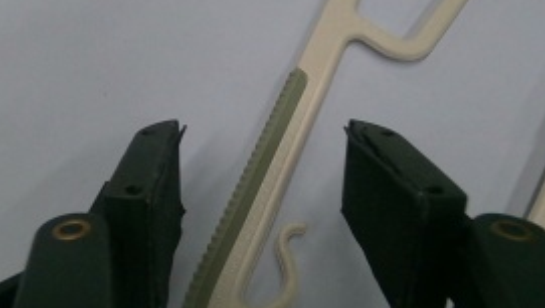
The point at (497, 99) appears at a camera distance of 14 cm.
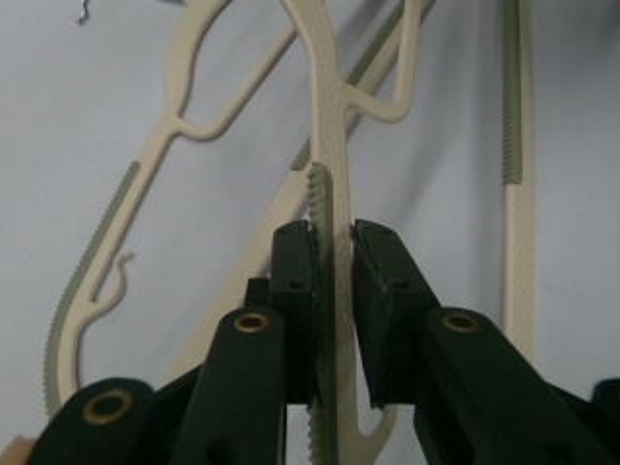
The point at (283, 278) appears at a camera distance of 8 cm.
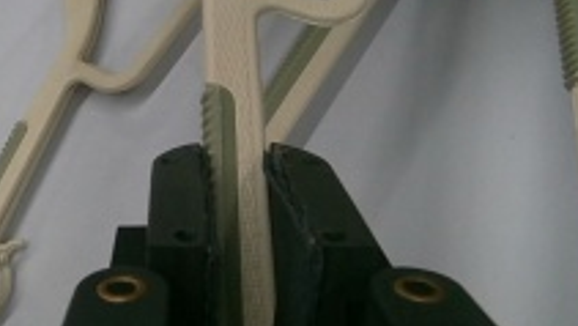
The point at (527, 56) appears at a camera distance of 20 cm.
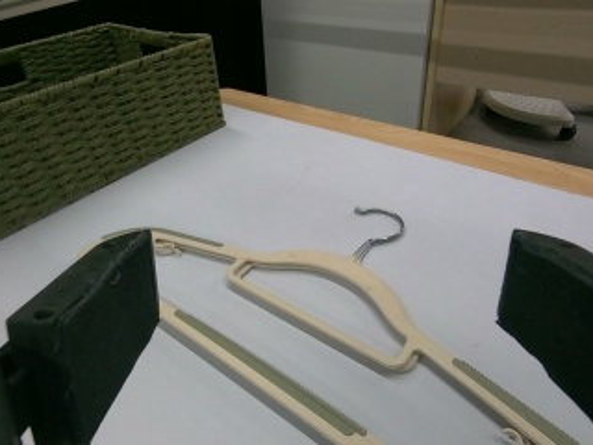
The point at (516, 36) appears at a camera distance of 126 cm.
